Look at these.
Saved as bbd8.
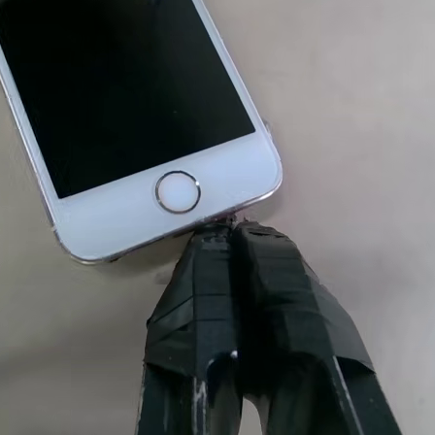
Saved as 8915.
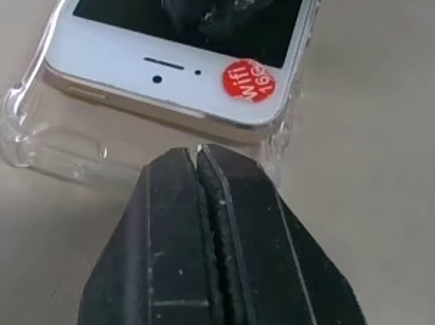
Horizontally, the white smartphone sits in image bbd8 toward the left.
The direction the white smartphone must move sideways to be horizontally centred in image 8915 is right.
